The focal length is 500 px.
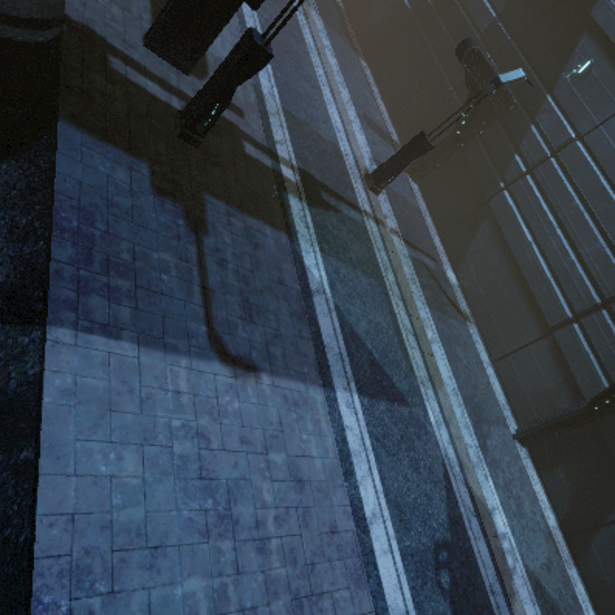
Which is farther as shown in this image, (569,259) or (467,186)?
(467,186)

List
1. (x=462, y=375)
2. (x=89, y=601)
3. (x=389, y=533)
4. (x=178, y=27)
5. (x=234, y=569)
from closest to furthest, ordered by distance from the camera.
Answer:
(x=89, y=601) → (x=234, y=569) → (x=389, y=533) → (x=178, y=27) → (x=462, y=375)

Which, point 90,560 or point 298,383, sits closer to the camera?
point 90,560

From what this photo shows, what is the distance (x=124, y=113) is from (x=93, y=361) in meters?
5.37

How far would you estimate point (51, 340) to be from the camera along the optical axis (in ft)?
20.4

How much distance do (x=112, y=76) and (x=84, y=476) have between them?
7752mm

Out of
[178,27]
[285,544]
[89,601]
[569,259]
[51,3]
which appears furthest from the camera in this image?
[569,259]

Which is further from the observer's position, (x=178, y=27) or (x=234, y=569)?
(x=178, y=27)

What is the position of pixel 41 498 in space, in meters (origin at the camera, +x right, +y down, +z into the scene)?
(-2.76, 2.00, 5.18)

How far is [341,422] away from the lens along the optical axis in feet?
30.9

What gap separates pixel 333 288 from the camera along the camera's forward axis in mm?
11922

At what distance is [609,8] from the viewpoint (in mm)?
17878

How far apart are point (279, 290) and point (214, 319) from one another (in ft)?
7.04

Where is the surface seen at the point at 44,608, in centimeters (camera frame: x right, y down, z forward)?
(-250, 288, 467)

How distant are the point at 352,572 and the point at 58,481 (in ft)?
15.4

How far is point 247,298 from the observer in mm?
9369

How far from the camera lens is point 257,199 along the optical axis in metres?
11.6

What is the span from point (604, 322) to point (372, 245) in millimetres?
7668

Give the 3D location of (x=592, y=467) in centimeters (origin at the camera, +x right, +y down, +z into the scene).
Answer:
(866, 485, 1425)

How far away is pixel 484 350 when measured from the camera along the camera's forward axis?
57.4 feet

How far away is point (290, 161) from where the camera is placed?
13834mm

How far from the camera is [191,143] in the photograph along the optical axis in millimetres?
10599

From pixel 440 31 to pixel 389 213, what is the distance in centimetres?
1154
